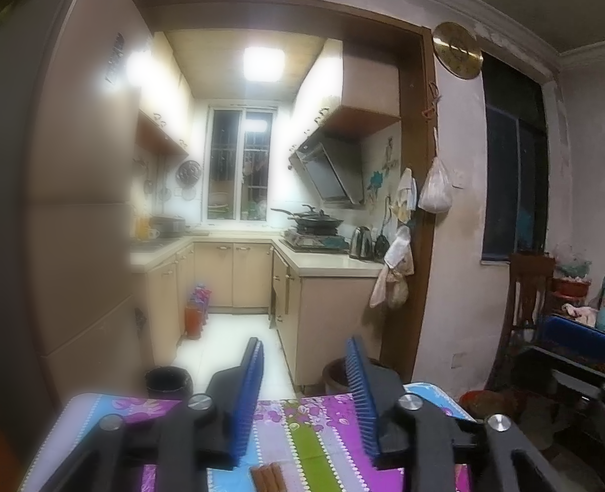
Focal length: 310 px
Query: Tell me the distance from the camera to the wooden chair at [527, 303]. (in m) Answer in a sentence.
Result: The depth of the wooden chair at [527, 303] is 1.50 m.
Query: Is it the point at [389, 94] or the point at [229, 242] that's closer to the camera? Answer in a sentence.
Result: Of the point at [229, 242] and the point at [389, 94], the one nearer the lens is the point at [389, 94].
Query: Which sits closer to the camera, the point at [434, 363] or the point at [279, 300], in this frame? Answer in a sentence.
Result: Comparing how far the point at [434, 363] and the point at [279, 300] are from the camera, the nearer is the point at [434, 363].
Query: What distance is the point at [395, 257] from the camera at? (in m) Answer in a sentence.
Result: The distance from the camera to the point at [395, 257] is 1.44 m.
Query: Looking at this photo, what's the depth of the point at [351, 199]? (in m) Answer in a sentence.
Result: Judging by eye, the point at [351, 199] is 2.14 m from the camera.
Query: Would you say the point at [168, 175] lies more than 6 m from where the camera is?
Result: no
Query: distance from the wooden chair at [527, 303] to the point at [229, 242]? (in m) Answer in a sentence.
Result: Measured in 3D, the distance from the wooden chair at [527, 303] to the point at [229, 242] is 2.56 m.
